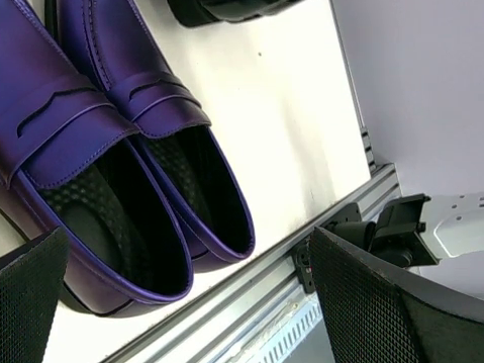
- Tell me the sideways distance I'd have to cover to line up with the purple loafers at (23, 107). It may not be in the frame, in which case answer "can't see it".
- 0.100 m to the left
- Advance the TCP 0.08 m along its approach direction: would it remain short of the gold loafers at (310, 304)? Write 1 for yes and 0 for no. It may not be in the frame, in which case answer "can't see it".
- can't see it
